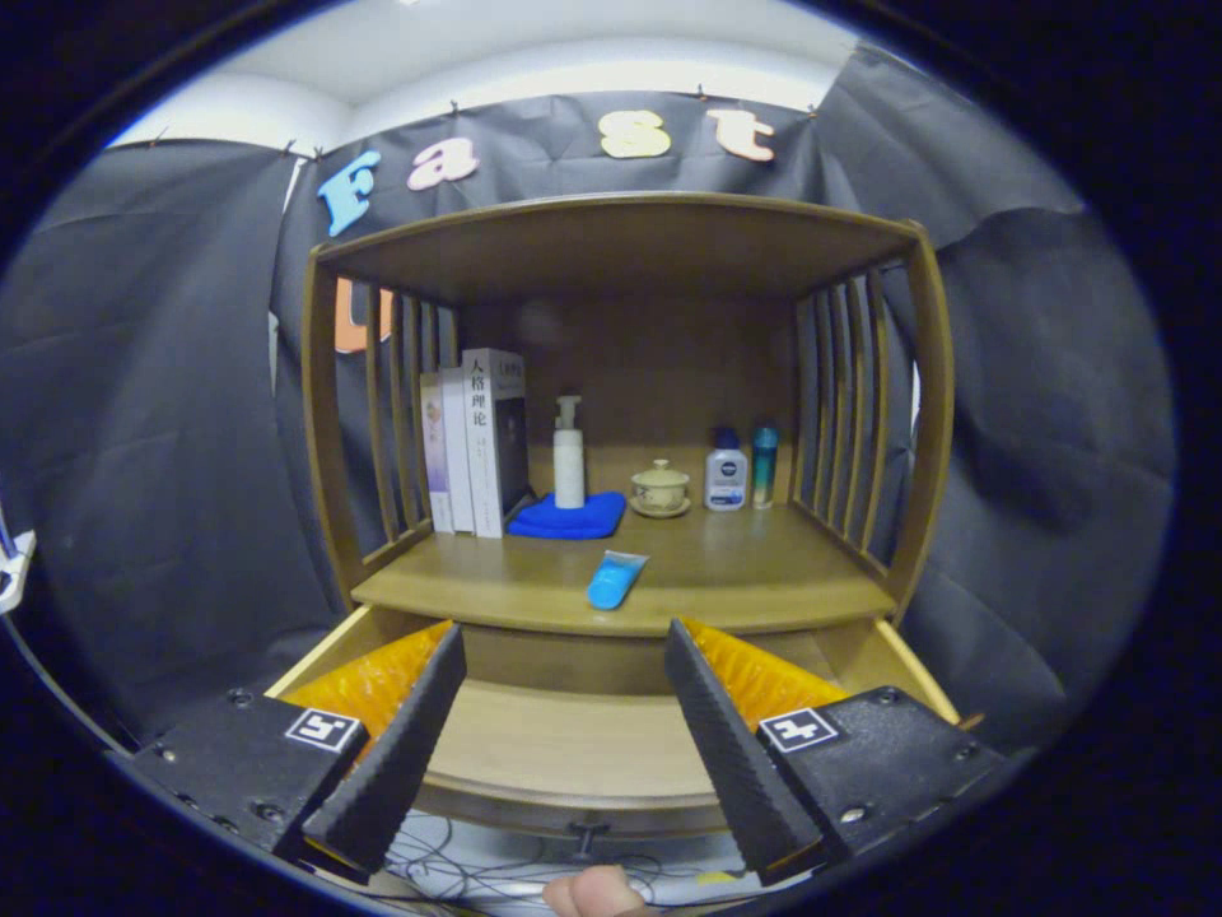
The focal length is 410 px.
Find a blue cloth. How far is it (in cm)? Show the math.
Pixel: (582, 524)
Edge pixels: (516, 516), (621, 516)
Span in the image = 621 - 516 = 105 px
Real span ≈ 14.0 cm
Distance from the camera = focal length * real span / span in the image = 410 * 14.0 / 105 = 54.7 cm
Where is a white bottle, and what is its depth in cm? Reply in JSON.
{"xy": [723, 466], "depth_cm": 57.4}
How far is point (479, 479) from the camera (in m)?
0.51
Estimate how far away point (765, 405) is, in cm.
58.1
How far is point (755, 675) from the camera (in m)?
0.10
